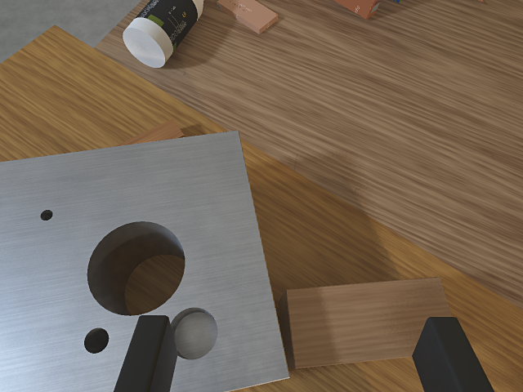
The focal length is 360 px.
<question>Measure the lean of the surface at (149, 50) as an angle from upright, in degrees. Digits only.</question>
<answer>0</answer>
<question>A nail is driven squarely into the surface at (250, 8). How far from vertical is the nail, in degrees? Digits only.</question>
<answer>0</answer>
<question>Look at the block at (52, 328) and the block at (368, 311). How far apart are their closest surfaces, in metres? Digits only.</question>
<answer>0.006</answer>
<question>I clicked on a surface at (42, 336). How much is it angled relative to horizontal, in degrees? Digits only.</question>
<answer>0</answer>
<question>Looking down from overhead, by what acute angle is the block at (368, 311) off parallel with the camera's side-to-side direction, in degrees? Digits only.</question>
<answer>5</answer>
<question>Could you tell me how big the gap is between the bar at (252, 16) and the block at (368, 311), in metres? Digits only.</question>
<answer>0.278</answer>
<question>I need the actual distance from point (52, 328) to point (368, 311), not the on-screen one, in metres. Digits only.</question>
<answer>0.177</answer>
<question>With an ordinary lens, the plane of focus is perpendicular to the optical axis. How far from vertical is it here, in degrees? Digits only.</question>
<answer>65</answer>
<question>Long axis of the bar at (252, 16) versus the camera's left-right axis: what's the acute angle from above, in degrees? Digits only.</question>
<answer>40</answer>
